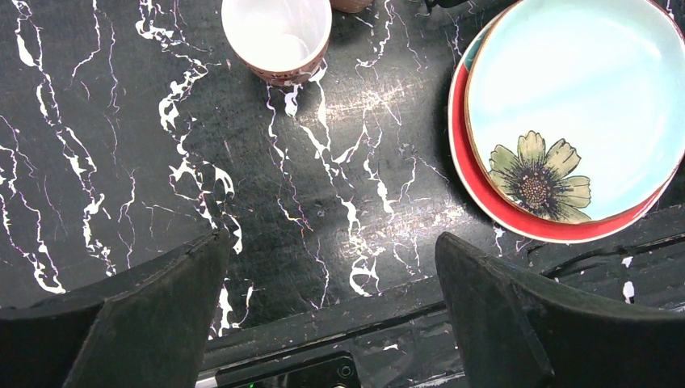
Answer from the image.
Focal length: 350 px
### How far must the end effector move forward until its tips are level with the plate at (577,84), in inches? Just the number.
7.3

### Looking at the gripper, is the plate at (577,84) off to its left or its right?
right

